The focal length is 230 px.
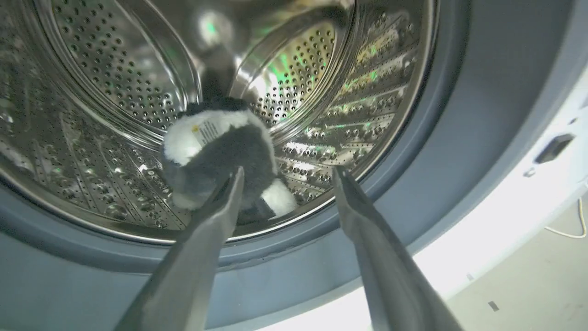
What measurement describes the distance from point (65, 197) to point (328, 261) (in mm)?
235

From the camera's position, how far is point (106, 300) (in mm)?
152

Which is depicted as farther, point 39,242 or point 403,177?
point 403,177

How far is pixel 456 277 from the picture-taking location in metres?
0.23

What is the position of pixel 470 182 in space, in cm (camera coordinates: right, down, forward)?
(12.9, 1.6, 15.7)

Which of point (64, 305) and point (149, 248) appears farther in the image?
point (149, 248)

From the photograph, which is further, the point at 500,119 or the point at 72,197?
the point at 72,197

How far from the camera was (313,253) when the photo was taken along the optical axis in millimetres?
242

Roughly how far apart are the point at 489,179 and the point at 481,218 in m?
0.04

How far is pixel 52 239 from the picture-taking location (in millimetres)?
144

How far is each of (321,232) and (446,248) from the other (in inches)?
4.72

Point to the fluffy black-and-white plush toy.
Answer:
[221,147]

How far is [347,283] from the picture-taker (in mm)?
205

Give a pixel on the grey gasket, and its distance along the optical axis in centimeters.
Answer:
[459, 114], 16.2 centimeters

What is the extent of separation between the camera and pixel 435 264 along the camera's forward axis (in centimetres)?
21.3

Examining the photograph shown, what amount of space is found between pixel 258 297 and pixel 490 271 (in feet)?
0.76

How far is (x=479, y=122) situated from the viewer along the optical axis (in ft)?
0.49

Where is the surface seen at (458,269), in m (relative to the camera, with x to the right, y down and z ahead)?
(0.175, 0.114, 0.228)

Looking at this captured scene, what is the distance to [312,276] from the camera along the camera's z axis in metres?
0.22

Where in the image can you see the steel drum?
(100,91)
